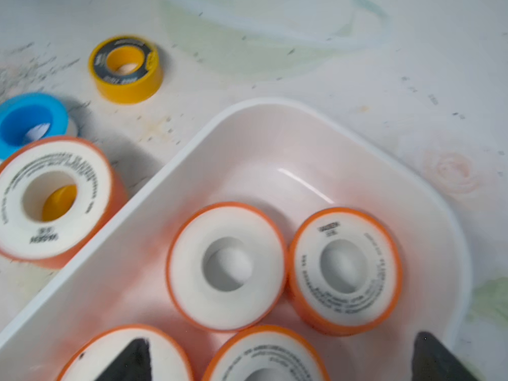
Input: How much does the wrist need to advance for the fingertips to be even with the storage box near <308, 133>?
Output: roughly 15.3 cm
Input: Which way, and how far, should the hand shift sideways to be centered on the storage box near <308, 133>?
Output: right: 2.3 cm
